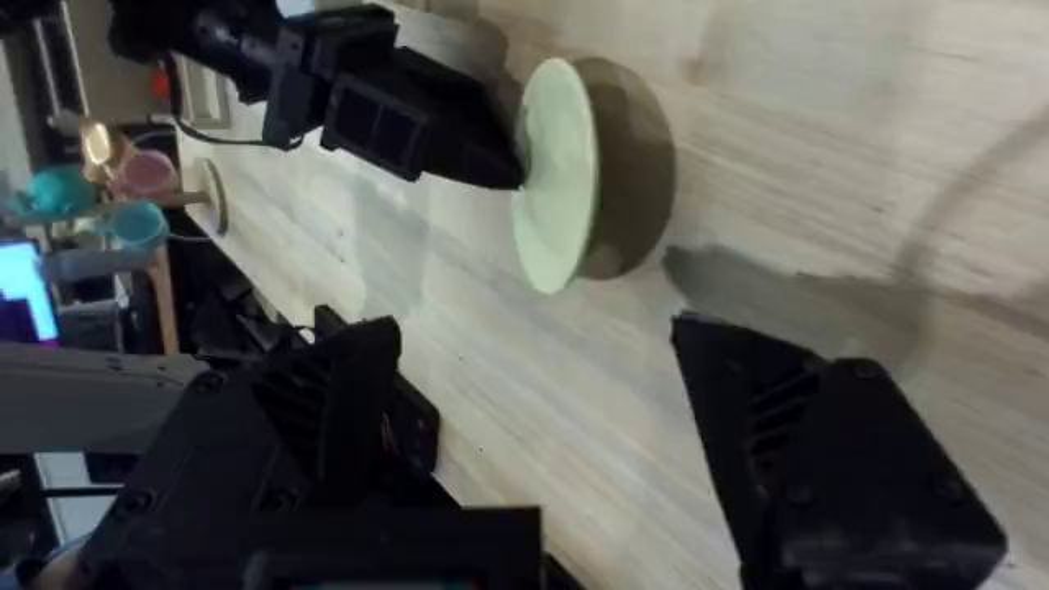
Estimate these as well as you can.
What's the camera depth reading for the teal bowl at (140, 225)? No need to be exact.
28 in
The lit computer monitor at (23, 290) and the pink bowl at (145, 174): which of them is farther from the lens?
The lit computer monitor
